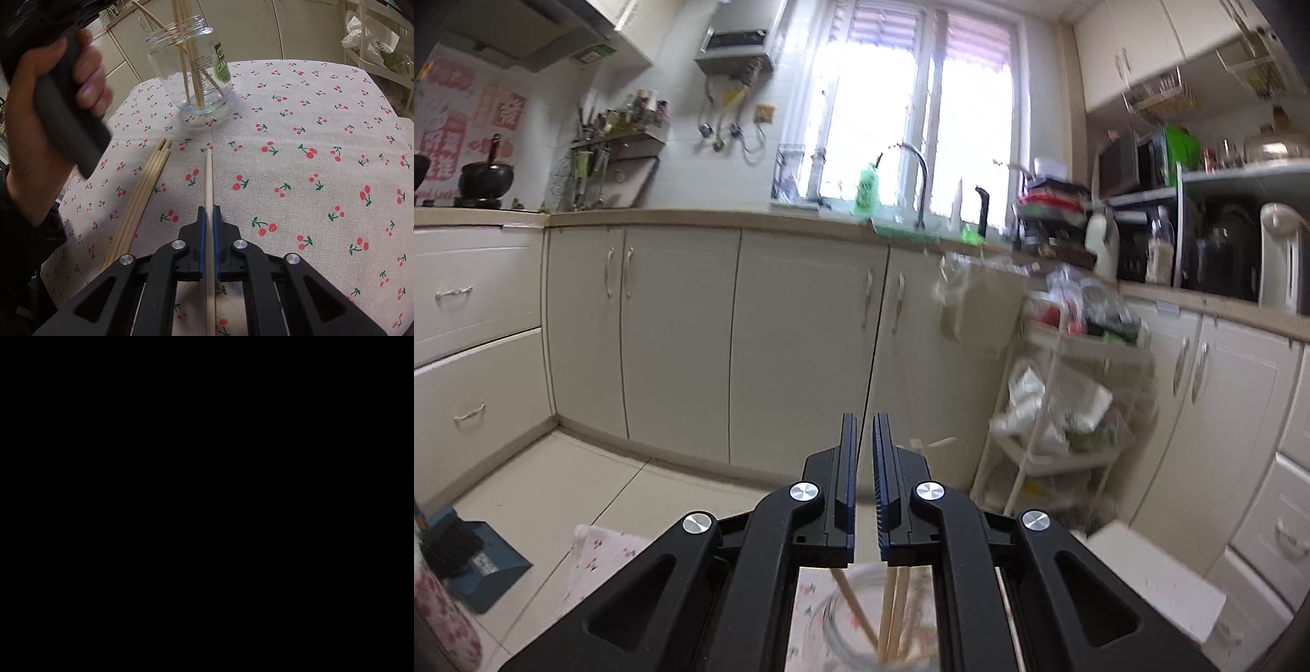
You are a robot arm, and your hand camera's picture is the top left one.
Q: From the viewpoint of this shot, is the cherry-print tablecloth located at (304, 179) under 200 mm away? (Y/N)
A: Y
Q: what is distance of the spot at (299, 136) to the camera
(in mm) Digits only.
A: 142
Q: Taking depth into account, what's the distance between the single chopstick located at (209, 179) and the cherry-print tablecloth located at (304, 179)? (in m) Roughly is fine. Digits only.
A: 0.08
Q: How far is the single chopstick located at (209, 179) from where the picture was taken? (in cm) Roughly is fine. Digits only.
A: 15
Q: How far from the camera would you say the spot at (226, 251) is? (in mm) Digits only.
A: 72
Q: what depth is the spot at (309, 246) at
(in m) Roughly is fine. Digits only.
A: 0.09
